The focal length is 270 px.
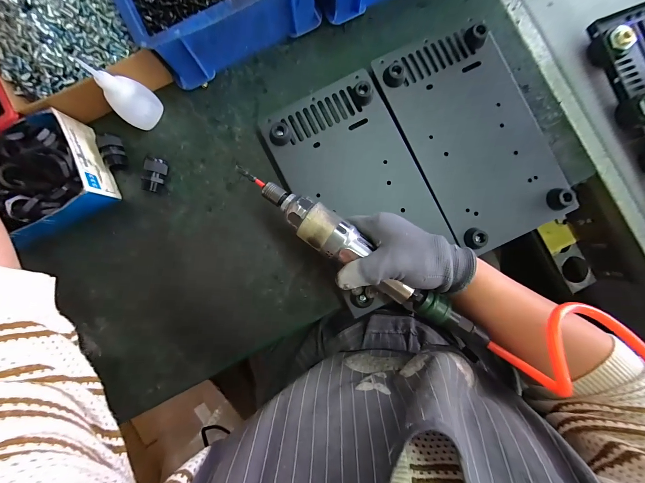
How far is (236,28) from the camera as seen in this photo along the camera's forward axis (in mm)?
306

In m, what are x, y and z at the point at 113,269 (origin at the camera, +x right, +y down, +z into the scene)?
(-0.263, 0.035, 0.342)

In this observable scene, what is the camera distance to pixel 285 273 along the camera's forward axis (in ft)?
1.113

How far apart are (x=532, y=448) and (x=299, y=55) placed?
0.453m

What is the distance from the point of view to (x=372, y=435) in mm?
208

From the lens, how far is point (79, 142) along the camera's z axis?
310 millimetres

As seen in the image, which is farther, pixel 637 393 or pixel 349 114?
pixel 349 114

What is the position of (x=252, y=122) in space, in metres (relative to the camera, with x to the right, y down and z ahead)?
(-0.089, -0.151, 0.345)

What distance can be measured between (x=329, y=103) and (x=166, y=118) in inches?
8.26

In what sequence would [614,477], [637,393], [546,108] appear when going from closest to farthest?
[614,477] < [637,393] < [546,108]

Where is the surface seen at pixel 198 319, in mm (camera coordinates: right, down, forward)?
(-156, 98, 340)

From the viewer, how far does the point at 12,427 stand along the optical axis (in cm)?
14.9

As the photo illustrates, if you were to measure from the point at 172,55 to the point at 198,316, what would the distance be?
298mm

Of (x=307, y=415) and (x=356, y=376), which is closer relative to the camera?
(x=307, y=415)

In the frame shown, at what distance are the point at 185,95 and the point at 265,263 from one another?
0.784 ft

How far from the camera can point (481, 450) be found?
7.46 inches

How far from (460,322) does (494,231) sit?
127 millimetres

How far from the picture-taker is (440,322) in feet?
0.861

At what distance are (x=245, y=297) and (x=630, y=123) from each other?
0.516 m

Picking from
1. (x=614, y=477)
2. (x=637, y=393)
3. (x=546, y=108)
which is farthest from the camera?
(x=546, y=108)

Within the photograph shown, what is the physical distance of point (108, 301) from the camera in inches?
13.35

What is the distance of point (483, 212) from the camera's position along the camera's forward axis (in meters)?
0.324
